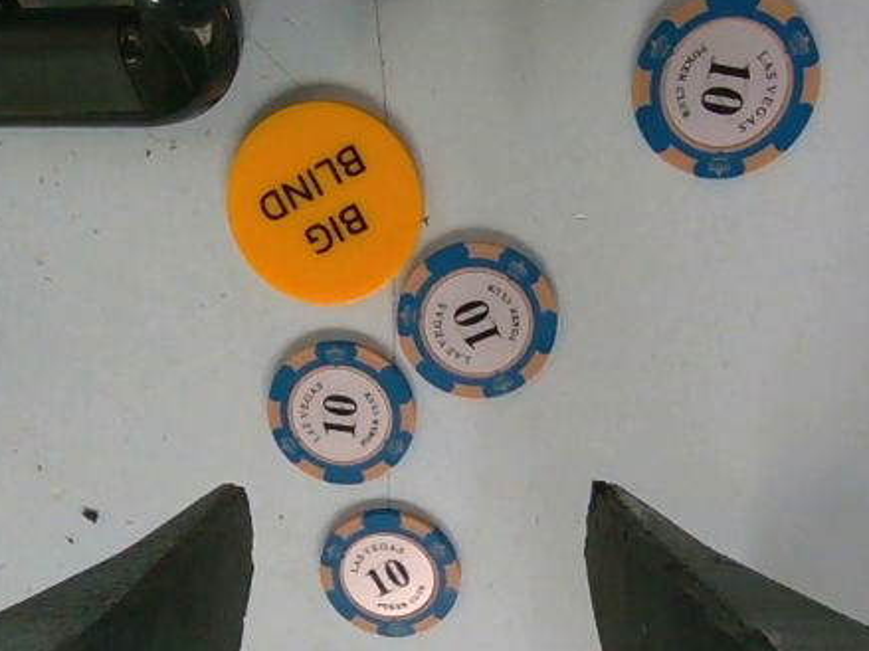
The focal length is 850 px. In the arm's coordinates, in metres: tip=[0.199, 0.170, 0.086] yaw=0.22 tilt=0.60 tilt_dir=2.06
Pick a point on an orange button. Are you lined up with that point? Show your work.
Orange button: pixel (325, 200)
Spot straight below the gripper: (470, 385)
Offset right in the image ~ -0.036 m
Offset up in the image ~ 0.046 m
Image right, in the arm's axes = (cos(yaw), sin(yaw)) = (cos(0.22), sin(0.22)) = (0.976, 0.218)
Image up, in the arm's axes = (-sin(yaw), cos(yaw)) = (-0.218, 0.976)
Move = offset right * image right + offset up * image up = -0.036 * (0.976, 0.218) + 0.046 * (-0.218, 0.976) = (-0.045, 0.037) m
Goal = tip + move = (0.199, 0.170) + (-0.045, 0.037) = (0.154, 0.207) m
Length of the move = sqrt((-0.045)**2 + 0.037**2) = 0.058 m
Lined up (within 0.02 m)? 0.058 >= 0.02, so no
